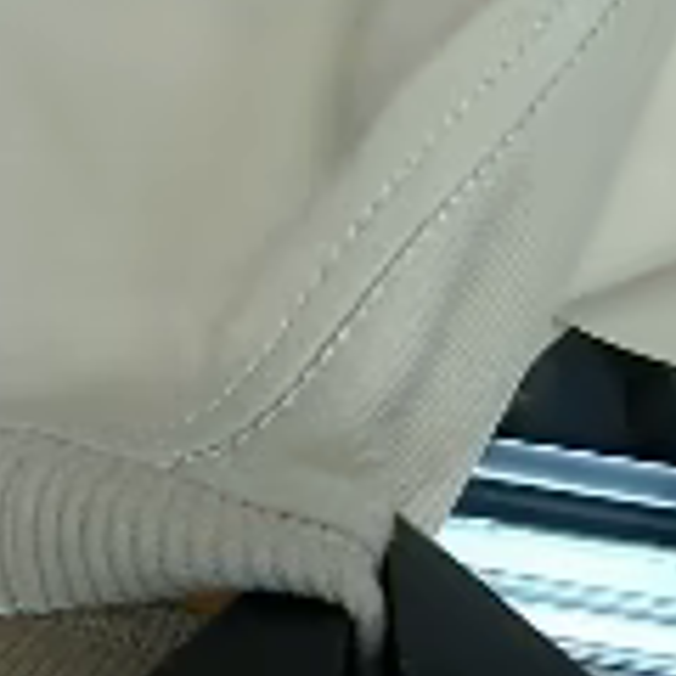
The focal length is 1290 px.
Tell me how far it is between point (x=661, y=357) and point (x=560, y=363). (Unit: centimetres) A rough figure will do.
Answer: 4 centimetres.
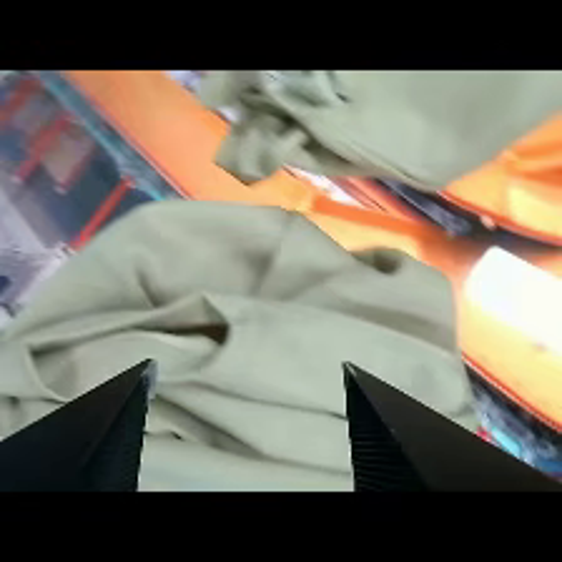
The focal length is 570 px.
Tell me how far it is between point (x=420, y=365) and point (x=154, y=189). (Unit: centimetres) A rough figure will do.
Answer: 33 centimetres.
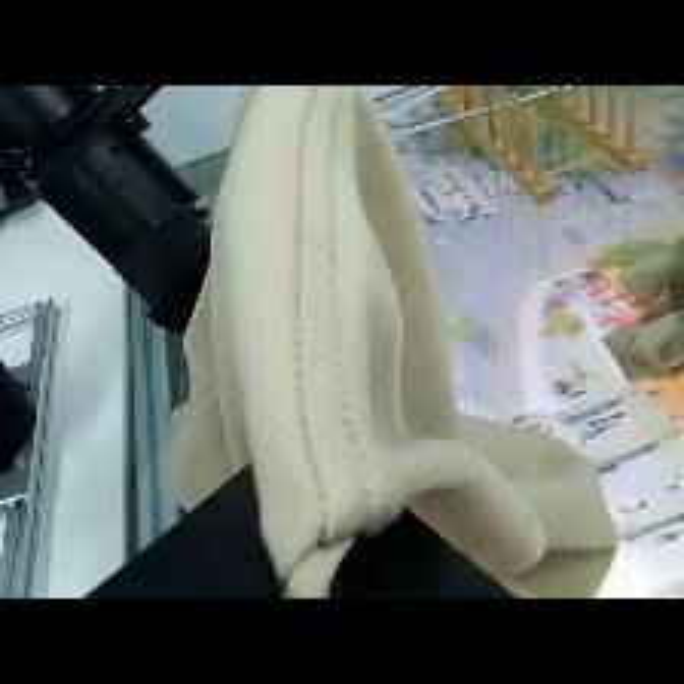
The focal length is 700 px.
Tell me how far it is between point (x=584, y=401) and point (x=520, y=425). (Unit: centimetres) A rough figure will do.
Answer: 6 centimetres.
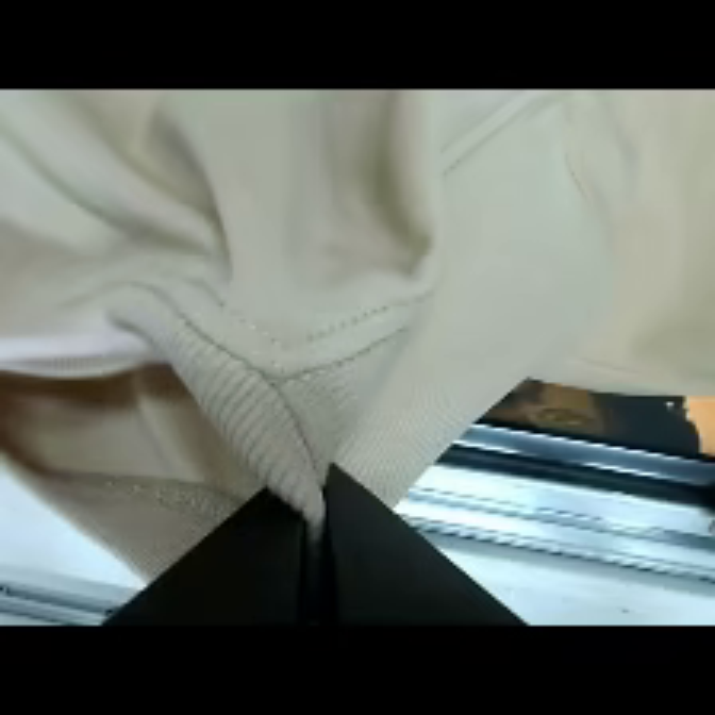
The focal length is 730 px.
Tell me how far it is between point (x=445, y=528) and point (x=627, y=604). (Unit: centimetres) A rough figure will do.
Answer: 10 centimetres.
